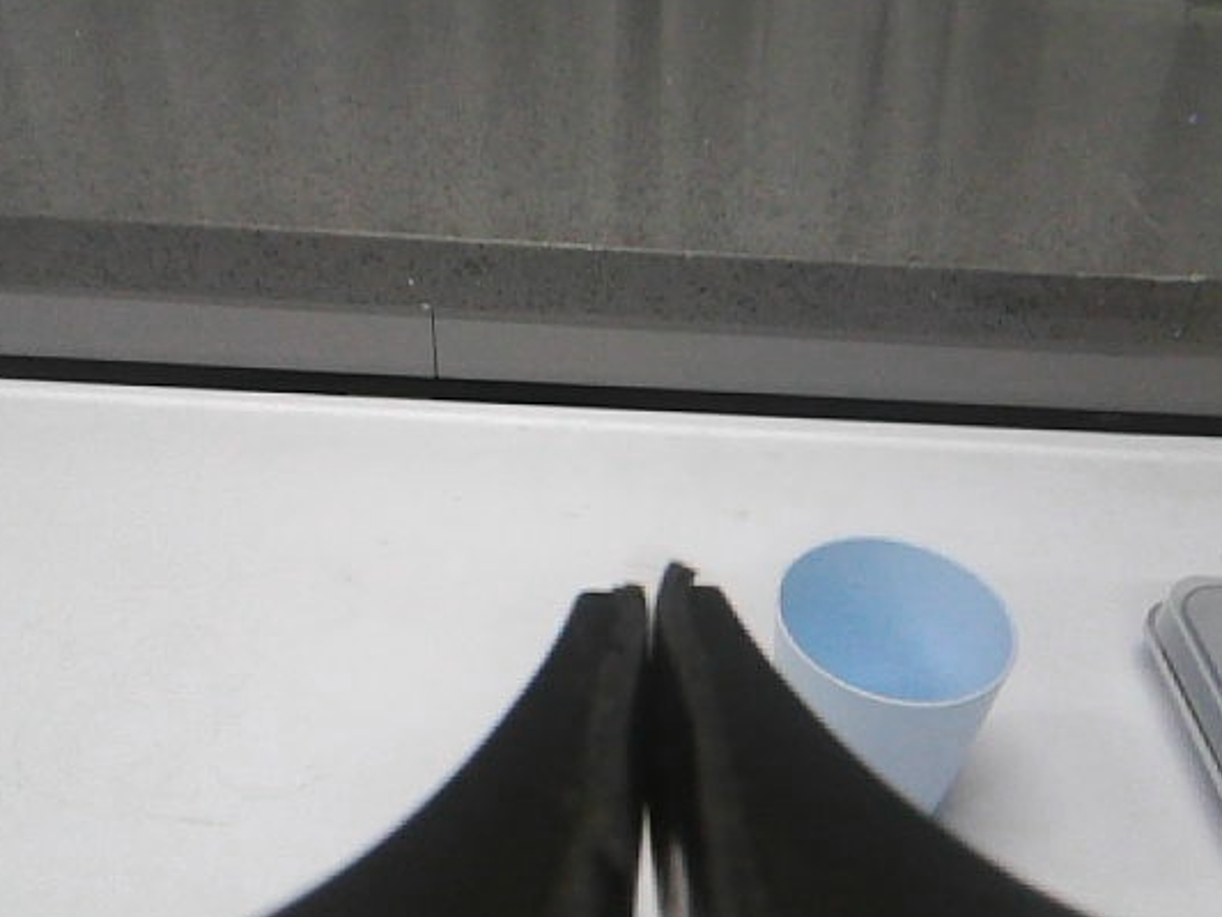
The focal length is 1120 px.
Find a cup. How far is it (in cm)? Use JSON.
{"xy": [899, 646], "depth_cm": 40.5}
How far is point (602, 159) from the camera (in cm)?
62.8
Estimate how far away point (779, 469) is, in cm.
55.5
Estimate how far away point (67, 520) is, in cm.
49.1
